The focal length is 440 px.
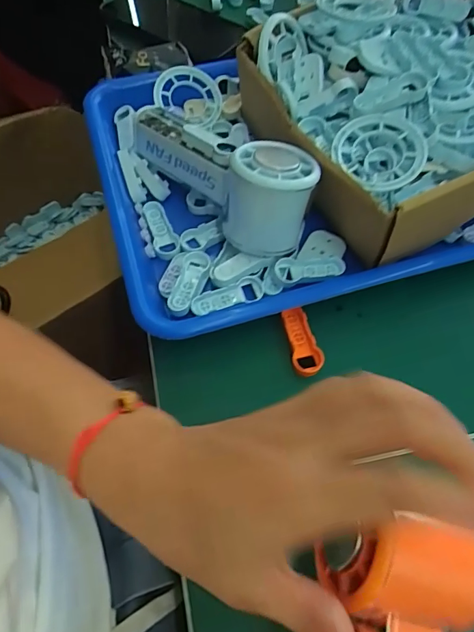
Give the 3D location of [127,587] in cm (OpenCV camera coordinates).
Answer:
(-7.1, 17.5, 28.5)

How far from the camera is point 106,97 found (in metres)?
0.379

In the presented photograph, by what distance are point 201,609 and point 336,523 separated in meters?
0.157

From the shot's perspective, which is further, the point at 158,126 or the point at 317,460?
the point at 158,126

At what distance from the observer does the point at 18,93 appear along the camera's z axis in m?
1.161

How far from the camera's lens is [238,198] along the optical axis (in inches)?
11.23

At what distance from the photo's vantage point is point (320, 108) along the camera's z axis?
30.6 centimetres

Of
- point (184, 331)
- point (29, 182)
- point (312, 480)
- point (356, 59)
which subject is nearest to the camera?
point (312, 480)

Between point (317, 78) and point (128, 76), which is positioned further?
point (128, 76)

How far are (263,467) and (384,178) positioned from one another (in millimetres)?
198

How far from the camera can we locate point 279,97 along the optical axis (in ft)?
1.019

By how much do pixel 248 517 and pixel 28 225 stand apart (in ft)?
2.667

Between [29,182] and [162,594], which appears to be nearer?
[162,594]

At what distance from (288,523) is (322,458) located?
25 mm

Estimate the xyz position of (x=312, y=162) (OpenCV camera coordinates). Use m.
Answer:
(0.048, -0.098, 0.282)

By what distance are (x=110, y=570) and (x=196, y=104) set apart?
0.373 m

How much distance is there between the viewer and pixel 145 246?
0.325 m

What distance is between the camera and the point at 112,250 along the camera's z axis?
68.3cm

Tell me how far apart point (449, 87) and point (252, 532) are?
0.305 m

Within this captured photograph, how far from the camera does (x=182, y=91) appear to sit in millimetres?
384

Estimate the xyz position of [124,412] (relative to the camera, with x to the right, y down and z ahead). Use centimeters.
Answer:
(-5.3, 4.5, 20.8)

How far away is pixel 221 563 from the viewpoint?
0.540 feet

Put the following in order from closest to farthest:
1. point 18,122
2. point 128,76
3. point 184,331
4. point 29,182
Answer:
point 184,331
point 128,76
point 18,122
point 29,182
